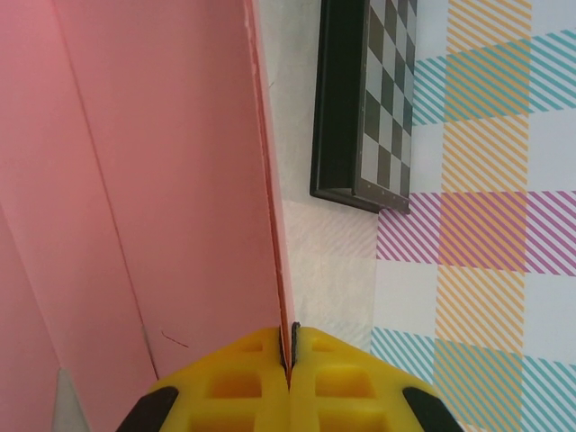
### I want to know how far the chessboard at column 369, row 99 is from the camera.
32.2 cm

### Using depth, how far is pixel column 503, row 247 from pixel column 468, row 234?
3.8 cm

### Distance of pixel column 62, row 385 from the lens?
14.3 cm

